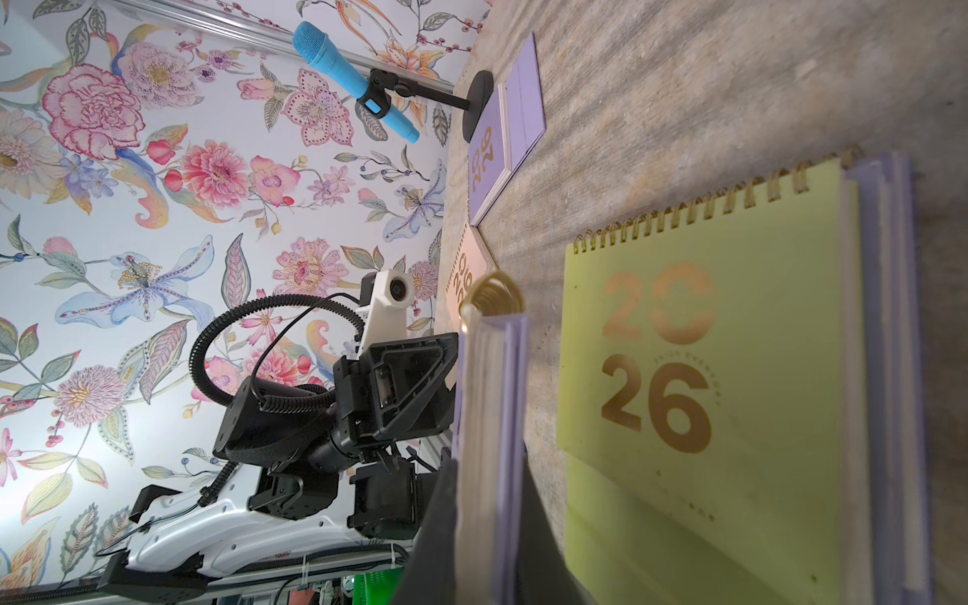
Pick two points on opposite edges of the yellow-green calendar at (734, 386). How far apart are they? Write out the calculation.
True size: about 14.9 cm
Edge pixels: (559, 393), (864, 382)
Size in pixels = sqrt((864 - 559)^2 + (393 - 382)^2) = 305 px
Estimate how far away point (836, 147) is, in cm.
14.4
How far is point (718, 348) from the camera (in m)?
0.141
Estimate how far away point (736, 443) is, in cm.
13.1
